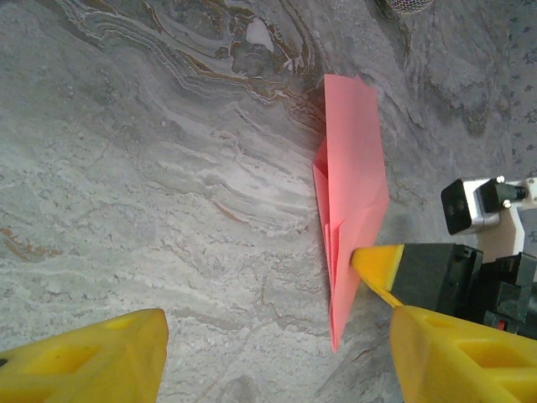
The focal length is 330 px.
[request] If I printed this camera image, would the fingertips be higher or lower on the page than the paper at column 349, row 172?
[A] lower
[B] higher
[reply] A
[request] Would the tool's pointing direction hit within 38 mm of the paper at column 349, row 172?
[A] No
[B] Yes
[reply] A
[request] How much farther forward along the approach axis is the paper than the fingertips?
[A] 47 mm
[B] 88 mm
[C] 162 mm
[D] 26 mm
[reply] C
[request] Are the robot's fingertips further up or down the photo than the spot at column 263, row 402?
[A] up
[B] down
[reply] A
